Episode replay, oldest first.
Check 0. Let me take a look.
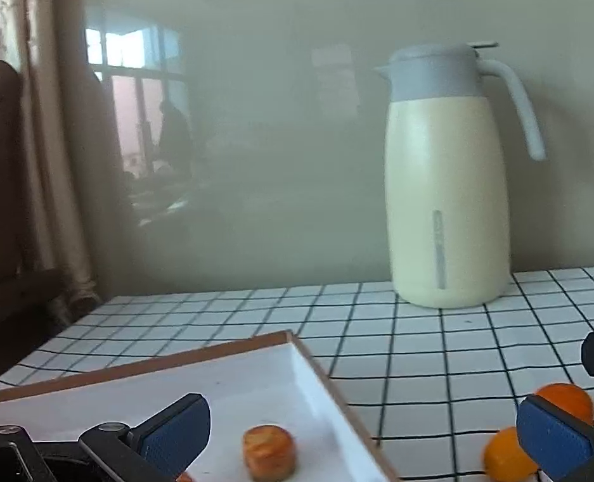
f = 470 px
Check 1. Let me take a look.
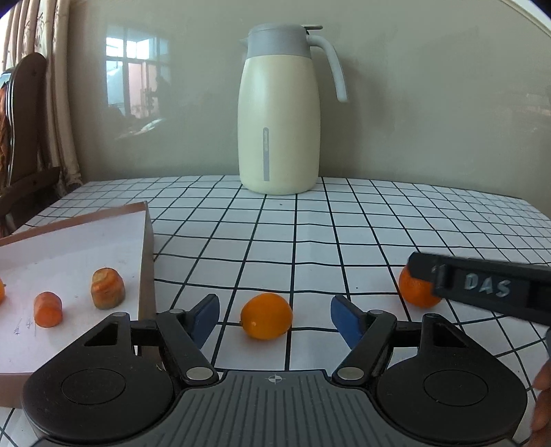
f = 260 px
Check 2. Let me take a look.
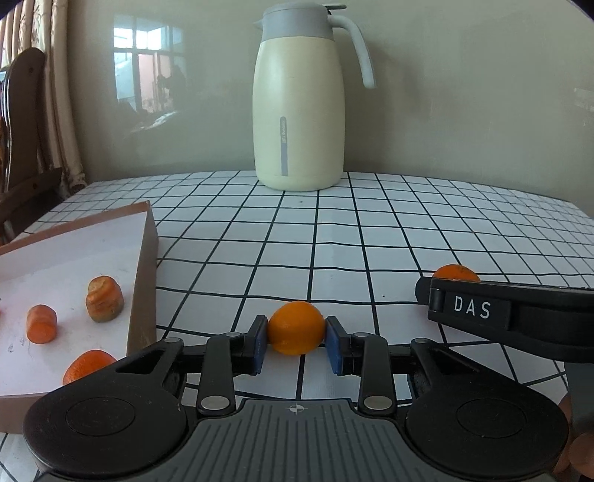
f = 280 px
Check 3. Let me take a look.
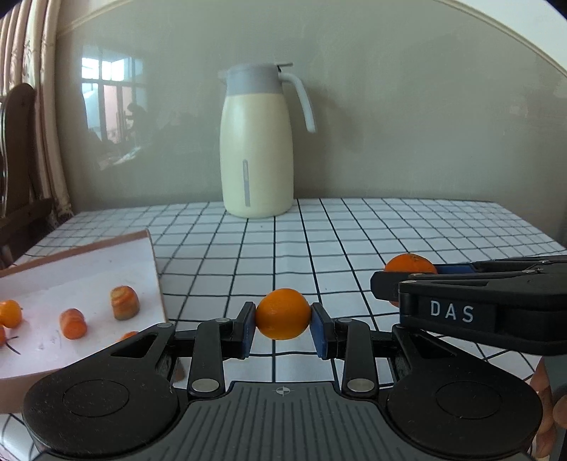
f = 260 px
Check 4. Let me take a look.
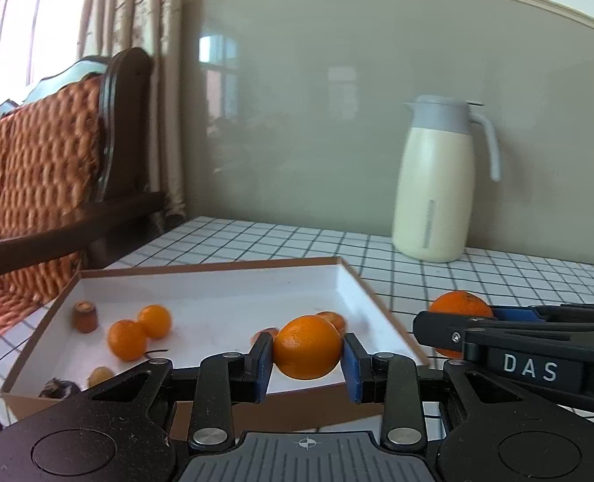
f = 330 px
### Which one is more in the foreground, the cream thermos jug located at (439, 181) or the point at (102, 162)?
The cream thermos jug located at (439, 181).

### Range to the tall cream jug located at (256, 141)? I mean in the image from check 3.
15.7 inches.

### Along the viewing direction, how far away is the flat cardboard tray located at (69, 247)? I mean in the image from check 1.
9.2 inches.

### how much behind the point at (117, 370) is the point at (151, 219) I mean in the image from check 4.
17.7 inches.

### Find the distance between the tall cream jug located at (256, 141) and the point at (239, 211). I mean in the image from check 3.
4.9 inches.

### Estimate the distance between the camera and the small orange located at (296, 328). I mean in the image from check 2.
5.2 inches.

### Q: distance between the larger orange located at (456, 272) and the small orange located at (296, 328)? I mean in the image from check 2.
4.5 inches.

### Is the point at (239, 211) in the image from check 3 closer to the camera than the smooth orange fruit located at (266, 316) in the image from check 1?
Nope.

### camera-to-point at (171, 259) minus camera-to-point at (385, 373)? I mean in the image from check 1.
7.4 inches.

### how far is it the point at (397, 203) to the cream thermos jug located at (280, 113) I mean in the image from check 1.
8.8 inches.

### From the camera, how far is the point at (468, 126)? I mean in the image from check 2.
15.7 inches.

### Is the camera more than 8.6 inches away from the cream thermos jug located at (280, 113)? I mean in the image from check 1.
Yep.

